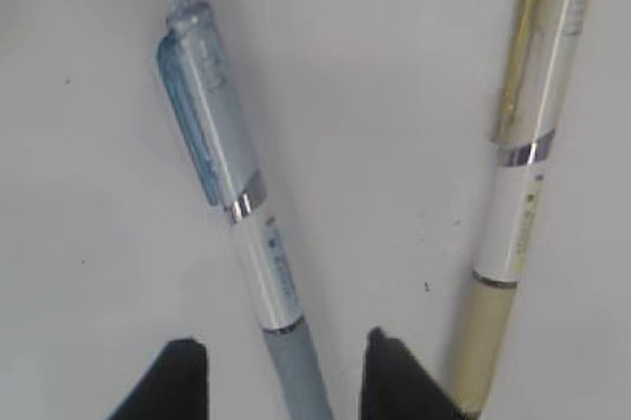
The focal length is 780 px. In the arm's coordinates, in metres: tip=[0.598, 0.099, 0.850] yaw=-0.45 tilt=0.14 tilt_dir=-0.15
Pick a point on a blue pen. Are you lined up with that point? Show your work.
Blue pen: pixel (242, 217)
Going straight down, the gripper lands at: (241, 211)
Error right in the image: about 0.000 m
Error up in the image: about -0.001 m
Image right, in the arm's axes = (cos(yaw), sin(yaw)) = (cos(-0.45), sin(-0.45)) = (0.900, -0.435)
Image up, in the arm's axes = (-sin(yaw), cos(yaw)) = (0.435, 0.900)
Move = error right * image right + error up * image up = 0.000 * (0.900, -0.435) + (-0.001) * (0.435, 0.900) = (0.000, -0.001) m
Goal = tip + move = (0.598, 0.099) + (0.000, -0.001) = (0.598, 0.098) m
Distance to move = sqrt(0.000^2 + (-0.001)^2) = 0.001 m
Lined up (within 0.02 m)? 0.001 < 0.02, so yes
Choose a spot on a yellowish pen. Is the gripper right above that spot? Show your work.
Yellowish pen: pixel (526, 174)
Going straight down, the gripper lands at: (241, 211)
Error right in the image: about 0.072 m
Error up in the image: about 0.008 m
Image right, in the arm's axes = (cos(yaw), sin(yaw)) = (cos(-0.45), sin(-0.45)) = (0.900, -0.435)
Image up, in the arm's axes = (-sin(yaw), cos(yaw)) = (0.435, 0.900)
Move = error right * image right + error up * image up = 0.072 * (0.900, -0.435) + 0.008 * (0.435, 0.900) = (0.068, -0.024) m
Goal = tip + move = (0.598, 0.099) + (0.068, -0.024) = (0.666, 0.075) m
Distance to move = sqrt(0.068^2 + (-0.024)^2) = 0.072 m
Lined up (within 0.02 m)? 0.072 >= 0.02, so no
